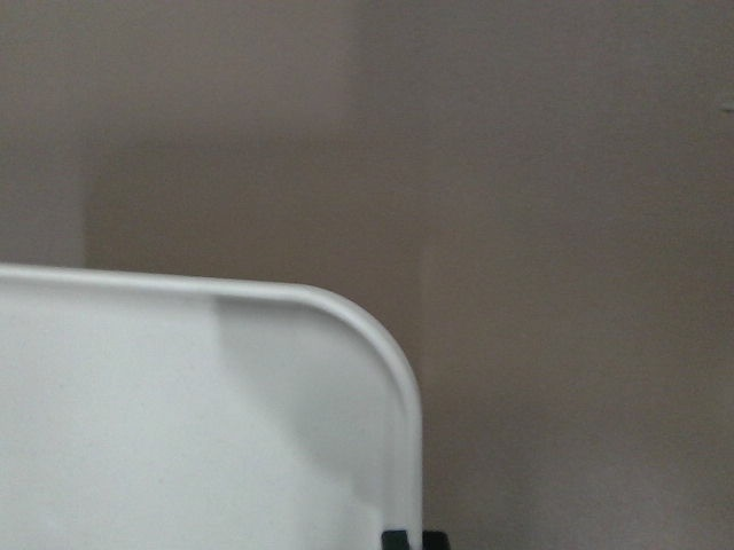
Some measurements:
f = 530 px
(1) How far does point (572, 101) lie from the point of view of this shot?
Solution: about 19 cm
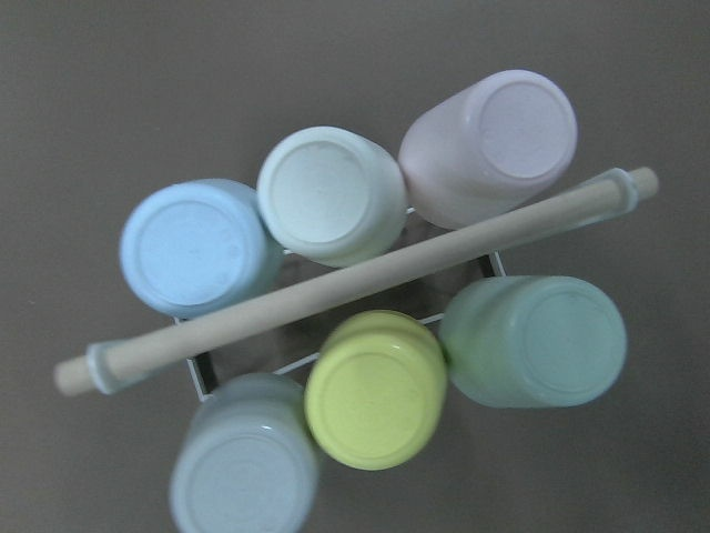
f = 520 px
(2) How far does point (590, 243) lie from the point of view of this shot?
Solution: about 40 cm
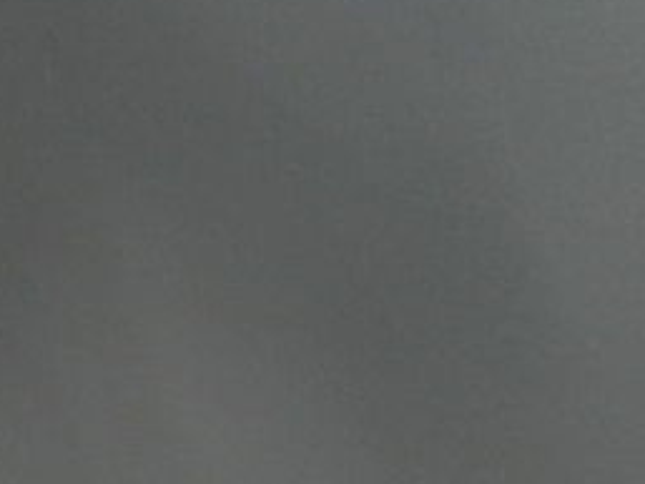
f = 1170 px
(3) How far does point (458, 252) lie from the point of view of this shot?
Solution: about 29 cm
